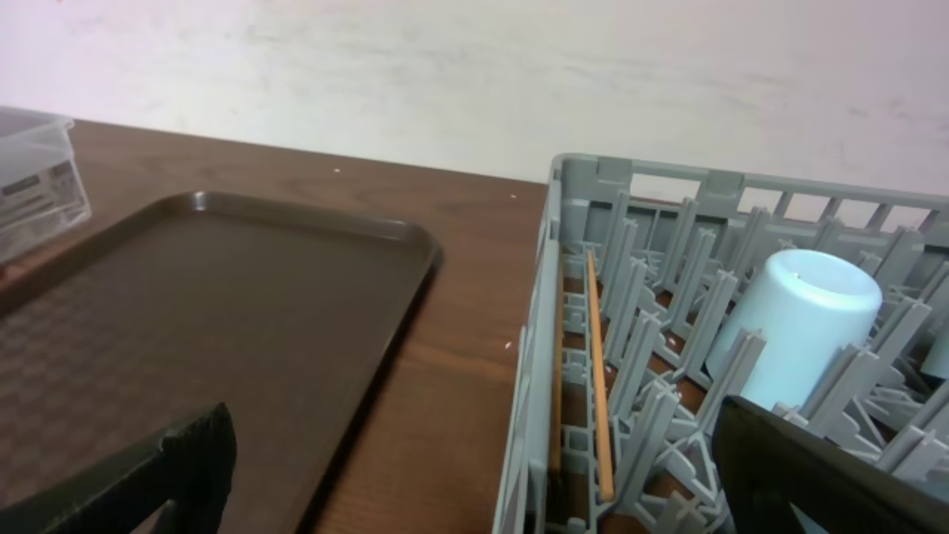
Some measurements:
Is the chopsticks at (596, 370) less than 10 centimetres from the gripper's fingertips? Answer yes or no. no
